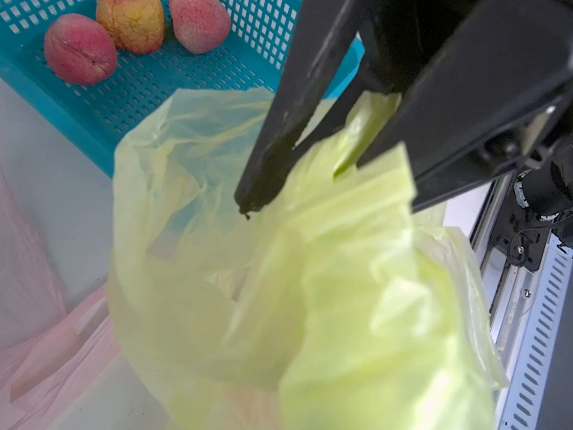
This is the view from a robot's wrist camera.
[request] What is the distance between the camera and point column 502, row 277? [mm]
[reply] It's about 404 mm away.
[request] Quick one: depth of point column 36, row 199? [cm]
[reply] I'd estimate 36.6 cm.
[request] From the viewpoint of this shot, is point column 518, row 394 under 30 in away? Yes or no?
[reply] yes
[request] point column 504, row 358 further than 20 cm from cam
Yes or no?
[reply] yes
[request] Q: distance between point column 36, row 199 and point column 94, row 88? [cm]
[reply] roughly 12.5 cm
